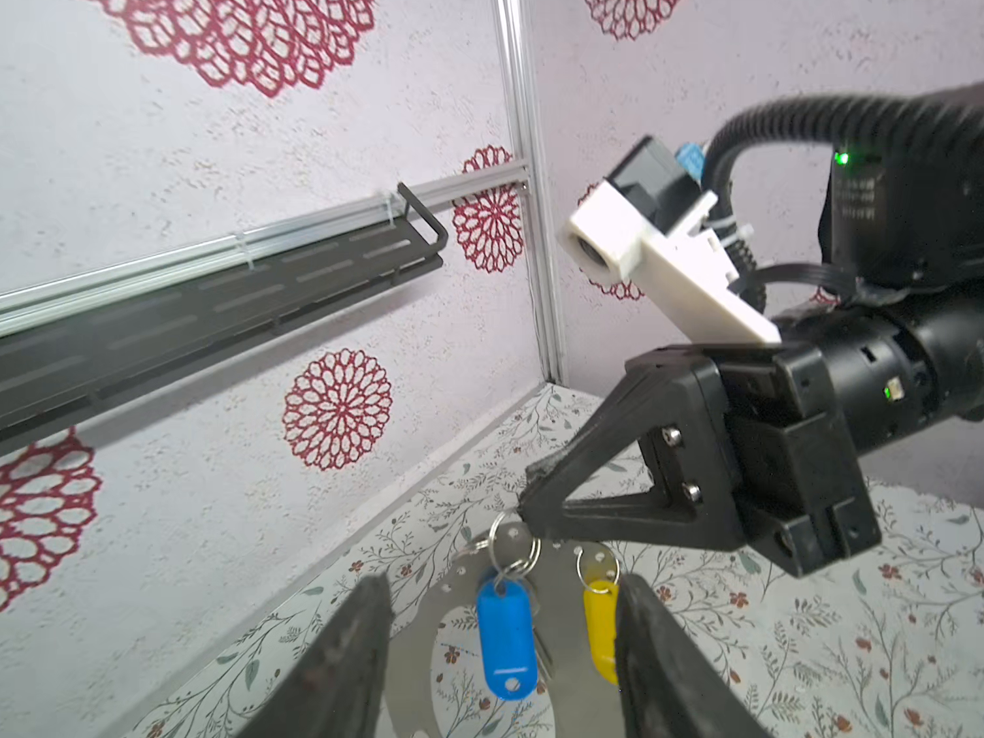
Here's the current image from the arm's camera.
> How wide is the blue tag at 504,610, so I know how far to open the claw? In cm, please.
2.1 cm
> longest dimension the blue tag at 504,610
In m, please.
0.044 m
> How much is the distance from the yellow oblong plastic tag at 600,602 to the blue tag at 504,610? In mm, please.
38 mm
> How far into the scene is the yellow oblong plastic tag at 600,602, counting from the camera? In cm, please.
17.5 cm
